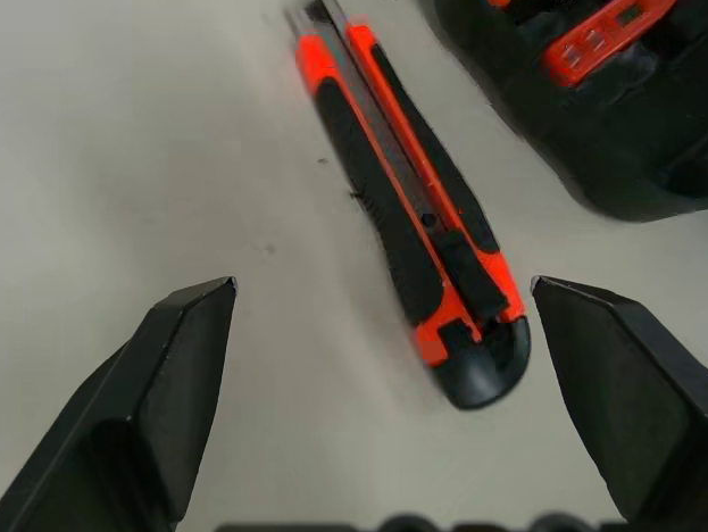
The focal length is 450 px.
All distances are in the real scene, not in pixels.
How far would I have to move to get from the spot at pixel [575, 381] to the spot at pixel [191, 437] in a straight line? 0.071 metres
The spot at pixel [646, 129] — depth? 0.183 metres
Tell me the distance from the viewpoint to the spot at pixel [575, 381]. 0.086 metres
Depth of the spot at pixel [358, 200] from the viewer? 0.157 metres
